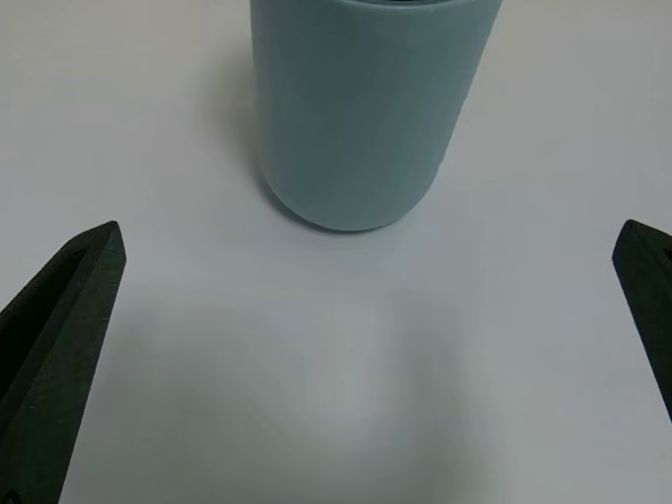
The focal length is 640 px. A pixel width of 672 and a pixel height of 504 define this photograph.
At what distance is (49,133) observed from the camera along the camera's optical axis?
0.253m

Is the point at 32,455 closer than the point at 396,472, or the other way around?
the point at 32,455

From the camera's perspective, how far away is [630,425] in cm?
20.8

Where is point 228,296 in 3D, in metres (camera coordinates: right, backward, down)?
(-0.037, -0.221, 0.015)

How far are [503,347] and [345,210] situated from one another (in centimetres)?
7.1

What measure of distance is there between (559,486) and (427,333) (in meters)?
0.062

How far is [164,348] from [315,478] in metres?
0.065

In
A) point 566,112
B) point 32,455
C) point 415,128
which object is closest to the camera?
point 32,455

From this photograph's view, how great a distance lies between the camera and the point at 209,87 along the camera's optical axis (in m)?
0.274

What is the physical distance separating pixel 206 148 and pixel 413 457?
5.59 inches

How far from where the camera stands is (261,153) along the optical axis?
22.6 cm

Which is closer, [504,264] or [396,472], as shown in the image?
[396,472]

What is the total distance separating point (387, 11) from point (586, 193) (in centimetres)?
14.6

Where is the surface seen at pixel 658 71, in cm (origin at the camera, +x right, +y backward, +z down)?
(14.9, -30.3, -8.4)

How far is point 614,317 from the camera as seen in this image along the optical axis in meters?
0.230

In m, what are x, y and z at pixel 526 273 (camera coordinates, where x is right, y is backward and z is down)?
(0.069, -0.237, 0.008)

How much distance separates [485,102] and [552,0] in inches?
3.36

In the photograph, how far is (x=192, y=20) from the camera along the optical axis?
0.296 meters

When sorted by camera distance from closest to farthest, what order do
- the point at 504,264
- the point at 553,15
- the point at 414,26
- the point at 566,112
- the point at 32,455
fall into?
the point at 32,455 < the point at 414,26 < the point at 504,264 < the point at 566,112 < the point at 553,15

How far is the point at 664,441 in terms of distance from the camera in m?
0.207

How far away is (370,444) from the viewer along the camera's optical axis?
0.648ft

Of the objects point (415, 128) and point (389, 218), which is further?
point (389, 218)

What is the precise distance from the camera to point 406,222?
0.801 feet
